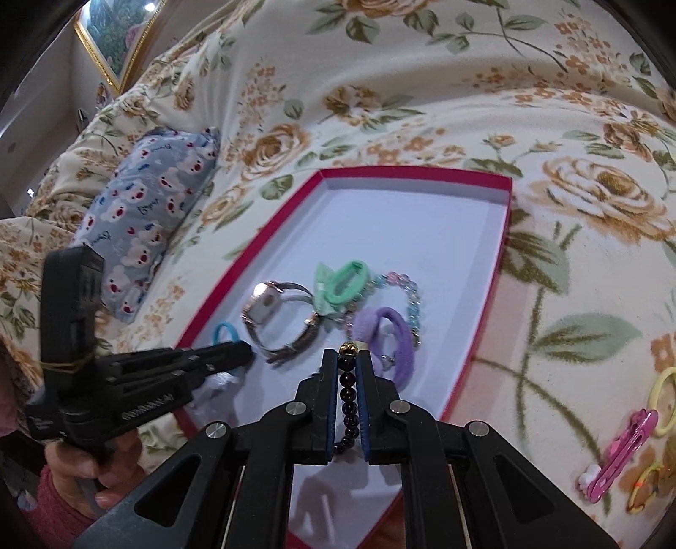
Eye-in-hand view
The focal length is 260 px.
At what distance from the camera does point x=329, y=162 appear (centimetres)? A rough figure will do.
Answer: 36 cm
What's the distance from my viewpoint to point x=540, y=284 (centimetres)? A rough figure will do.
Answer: 13 cm
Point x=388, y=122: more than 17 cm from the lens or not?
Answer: yes
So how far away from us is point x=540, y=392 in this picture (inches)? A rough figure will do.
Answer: 4 in
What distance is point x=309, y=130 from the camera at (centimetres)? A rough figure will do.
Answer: 42 cm
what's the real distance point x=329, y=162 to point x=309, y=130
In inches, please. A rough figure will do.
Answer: 5 in
